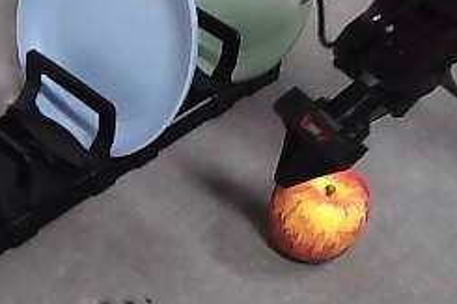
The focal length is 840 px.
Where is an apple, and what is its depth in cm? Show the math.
Position in the image: (318, 215)
Endpoints: (268, 231), (368, 206)
Apparent span = √((368 - 268)² + (231 - 206)²) = 103 px
Real span ≈ 7.4 cm
Distance from the camera = focal length × real span / apparent span = 840 × 7.4 / 103 = 60.3 cm
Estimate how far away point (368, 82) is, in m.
0.55
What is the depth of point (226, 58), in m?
0.75
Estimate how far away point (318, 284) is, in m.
0.64
